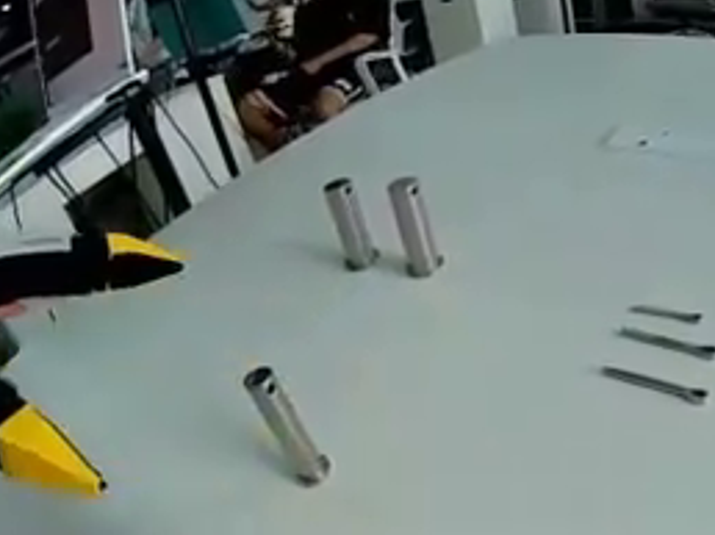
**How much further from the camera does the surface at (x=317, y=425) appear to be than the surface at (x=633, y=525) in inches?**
Approximately 4.4 inches.

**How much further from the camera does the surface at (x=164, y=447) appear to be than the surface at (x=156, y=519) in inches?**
Approximately 1.9 inches.

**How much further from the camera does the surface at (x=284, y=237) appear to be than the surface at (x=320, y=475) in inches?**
Approximately 10.5 inches.

